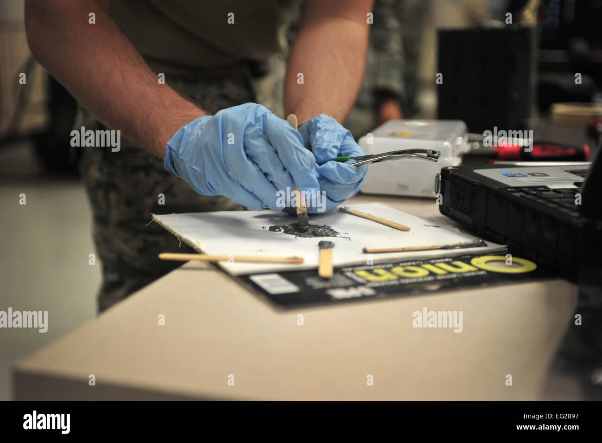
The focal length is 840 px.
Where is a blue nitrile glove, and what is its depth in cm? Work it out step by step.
Pixel: (242, 157)
Edge pixels: (166, 146), (313, 167)
Apparent size = sqrt((313 - 166)^2 + (167 - 146)^2) = 148 px
Physical size ≈ 14.0 cm
Depth = focal length * physical size / apparent size = 840 * 14.0 / 148 = 79.5 cm
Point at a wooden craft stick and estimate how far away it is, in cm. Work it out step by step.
Pixel: (226, 259)
Edge pixels: (159, 256), (302, 261)
Apparent size = sqrt((302 - 159)^2 + (261 - 256)^2) = 143 px
Physical size ≈ 11.8 cm
Depth = focal length * physical size / apparent size = 840 * 11.8 / 143 = 69.3 cm
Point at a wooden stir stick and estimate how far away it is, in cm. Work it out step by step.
Pixel: (300, 195)
Edge pixels: (291, 114), (303, 231)
Apparent size = sqrt((303 - 291)^2 + (231 - 114)^2) = 118 px
Physical size ≈ 10.9 cm
Depth = focal length * physical size / apparent size = 840 * 10.9 / 118 = 77.6 cm
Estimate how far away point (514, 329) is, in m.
0.61
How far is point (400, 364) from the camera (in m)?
0.57
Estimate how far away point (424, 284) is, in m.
0.67
